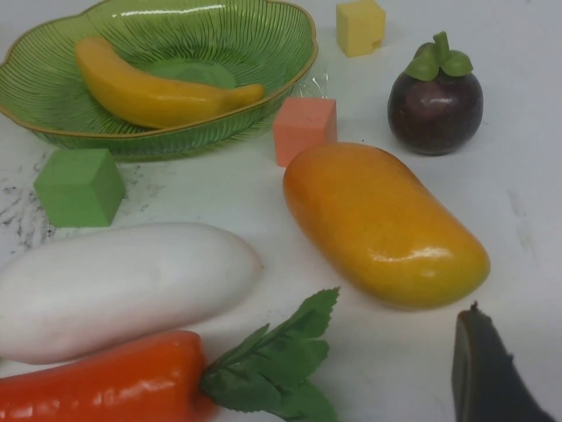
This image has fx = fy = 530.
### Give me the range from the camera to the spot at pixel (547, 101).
approximately 38.8 centimeters

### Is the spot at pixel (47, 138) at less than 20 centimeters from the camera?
nope

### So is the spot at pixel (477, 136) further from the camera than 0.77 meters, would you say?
nope

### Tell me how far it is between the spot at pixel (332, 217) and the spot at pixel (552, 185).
approximately 16.1 centimeters

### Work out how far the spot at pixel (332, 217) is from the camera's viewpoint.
approximately 25.0 centimeters

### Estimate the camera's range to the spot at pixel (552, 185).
approximately 31.8 centimeters

